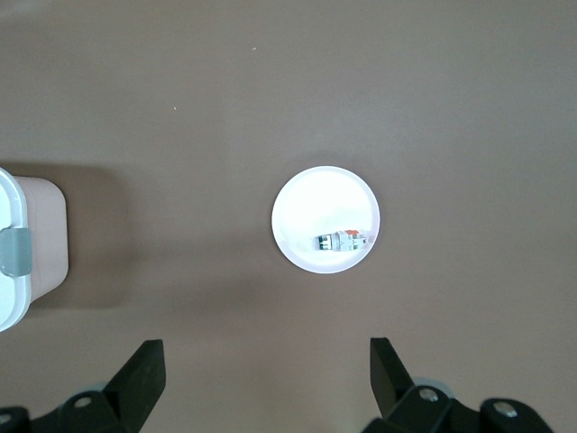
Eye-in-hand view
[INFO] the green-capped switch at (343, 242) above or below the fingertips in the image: above
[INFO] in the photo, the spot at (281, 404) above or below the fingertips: below
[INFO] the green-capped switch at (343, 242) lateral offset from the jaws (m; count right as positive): 0.102
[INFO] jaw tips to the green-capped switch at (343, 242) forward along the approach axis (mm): 415
